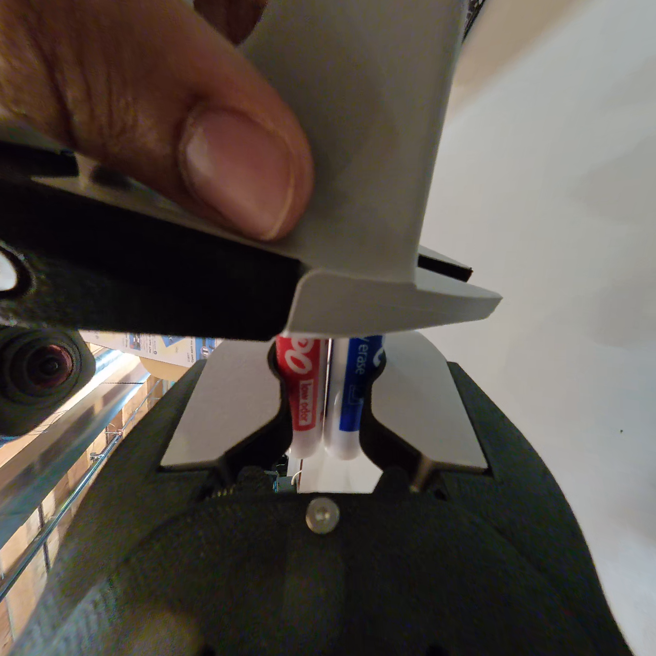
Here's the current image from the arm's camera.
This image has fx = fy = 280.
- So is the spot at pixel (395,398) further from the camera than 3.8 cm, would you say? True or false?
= True
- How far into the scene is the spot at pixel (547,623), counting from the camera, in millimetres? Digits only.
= 39
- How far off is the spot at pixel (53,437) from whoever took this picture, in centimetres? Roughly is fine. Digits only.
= 295
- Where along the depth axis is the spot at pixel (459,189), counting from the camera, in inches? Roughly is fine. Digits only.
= 8
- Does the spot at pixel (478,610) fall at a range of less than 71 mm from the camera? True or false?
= True
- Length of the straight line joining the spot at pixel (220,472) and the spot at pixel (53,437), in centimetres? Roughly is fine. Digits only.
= 426
